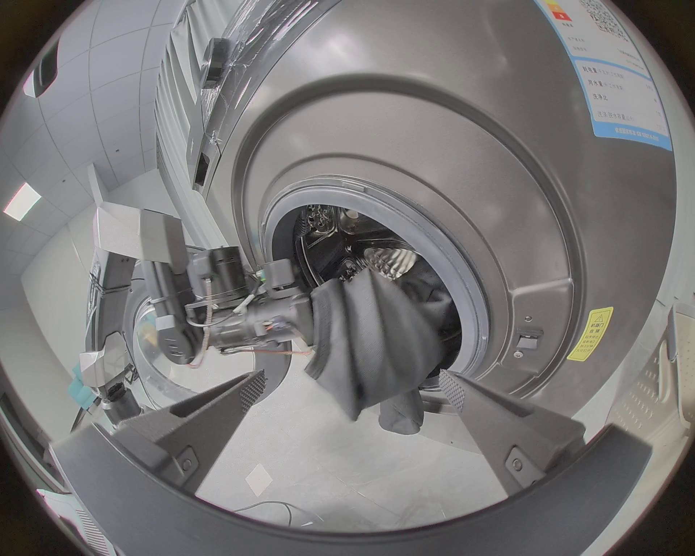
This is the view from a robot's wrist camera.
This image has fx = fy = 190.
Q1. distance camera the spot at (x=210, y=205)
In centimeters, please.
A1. 32.7 centimeters

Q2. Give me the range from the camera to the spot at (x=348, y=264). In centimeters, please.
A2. 58.5 centimeters

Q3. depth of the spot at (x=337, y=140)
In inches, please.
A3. 4.6 inches

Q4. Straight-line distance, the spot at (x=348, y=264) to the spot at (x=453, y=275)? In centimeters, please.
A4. 47.1 centimeters

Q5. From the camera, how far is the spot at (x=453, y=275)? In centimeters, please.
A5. 12.2 centimeters

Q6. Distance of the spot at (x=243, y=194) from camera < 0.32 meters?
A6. yes

